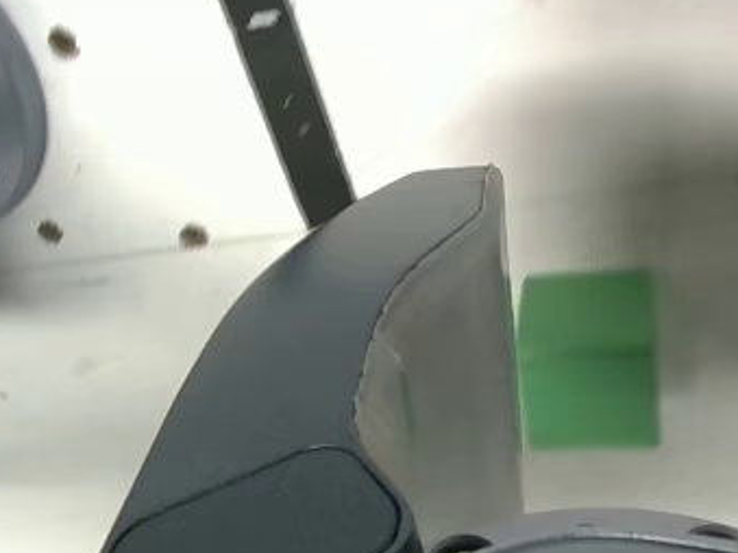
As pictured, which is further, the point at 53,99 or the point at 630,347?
the point at 53,99

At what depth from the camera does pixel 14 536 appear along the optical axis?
0.406m

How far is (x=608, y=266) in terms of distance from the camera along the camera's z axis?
259mm

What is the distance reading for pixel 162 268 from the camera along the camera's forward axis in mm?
300

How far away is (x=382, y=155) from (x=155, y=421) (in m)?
0.152

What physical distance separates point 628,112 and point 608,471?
0.141m

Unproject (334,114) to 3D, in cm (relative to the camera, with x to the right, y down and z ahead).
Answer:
(-1.0, -4.8, 25.2)

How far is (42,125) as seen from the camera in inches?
10.84

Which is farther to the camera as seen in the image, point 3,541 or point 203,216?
point 3,541

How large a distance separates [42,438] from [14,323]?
0.059 m

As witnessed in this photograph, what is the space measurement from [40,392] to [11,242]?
0.227 ft

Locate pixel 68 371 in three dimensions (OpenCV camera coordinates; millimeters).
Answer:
(-111, 35, 338)

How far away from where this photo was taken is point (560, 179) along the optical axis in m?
0.247

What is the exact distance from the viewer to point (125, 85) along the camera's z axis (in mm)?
264

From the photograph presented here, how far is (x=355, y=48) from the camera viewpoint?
0.240 m

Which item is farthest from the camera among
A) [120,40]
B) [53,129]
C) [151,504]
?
[53,129]

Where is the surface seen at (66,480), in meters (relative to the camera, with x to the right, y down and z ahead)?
(-0.124, 0.084, 0.375)

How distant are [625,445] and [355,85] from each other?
13.2 centimetres

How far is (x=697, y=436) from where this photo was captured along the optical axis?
0.288m

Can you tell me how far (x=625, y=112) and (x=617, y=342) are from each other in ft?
0.213

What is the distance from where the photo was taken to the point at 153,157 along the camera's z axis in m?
0.276

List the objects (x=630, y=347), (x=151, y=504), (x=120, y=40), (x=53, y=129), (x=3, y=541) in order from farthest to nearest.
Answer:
(x=3, y=541), (x=53, y=129), (x=120, y=40), (x=630, y=347), (x=151, y=504)

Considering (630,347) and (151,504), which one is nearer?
(151,504)
